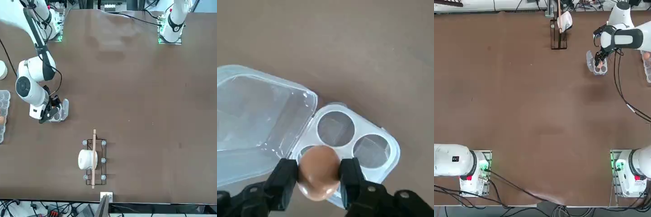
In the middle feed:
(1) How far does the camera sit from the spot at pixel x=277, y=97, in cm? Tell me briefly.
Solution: Approximately 17.4 centimetres.
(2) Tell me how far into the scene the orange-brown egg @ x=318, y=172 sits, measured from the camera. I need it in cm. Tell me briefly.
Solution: 12.8 centimetres, roughly.
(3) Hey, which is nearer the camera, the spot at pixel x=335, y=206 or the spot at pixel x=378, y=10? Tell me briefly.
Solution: Closer: the spot at pixel x=378, y=10
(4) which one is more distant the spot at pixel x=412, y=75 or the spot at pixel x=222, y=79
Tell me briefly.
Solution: I'd go with the spot at pixel x=412, y=75.
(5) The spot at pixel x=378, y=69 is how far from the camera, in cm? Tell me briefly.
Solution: It's roughly 20.3 centimetres from the lens.
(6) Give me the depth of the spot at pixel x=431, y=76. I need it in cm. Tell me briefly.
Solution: About 19.7 centimetres from the camera.
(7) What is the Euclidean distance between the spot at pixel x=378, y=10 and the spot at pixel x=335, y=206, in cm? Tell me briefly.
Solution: Straight line: 25.5 centimetres.
